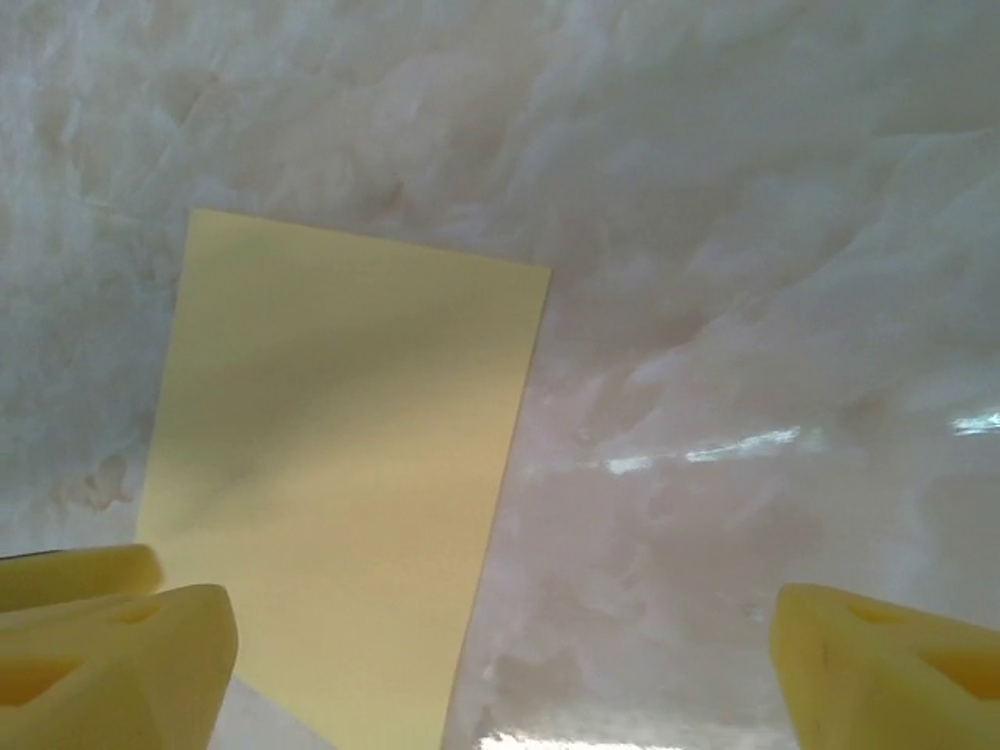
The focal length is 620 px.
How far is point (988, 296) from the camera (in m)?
0.140
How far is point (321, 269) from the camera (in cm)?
23.8
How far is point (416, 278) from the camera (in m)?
0.217
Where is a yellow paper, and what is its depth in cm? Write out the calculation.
Pixel: (346, 375)
Edge pixels: (289, 708), (371, 239)
Apparent size = sqrt((371 - 289)^2 + (708 - 239)^2) = 476 px
Actual size ≈ 18.3 cm
Distance from the camera = focal length * actual size / apparent size = 620 * 18.3 / 476 = 23.8 cm
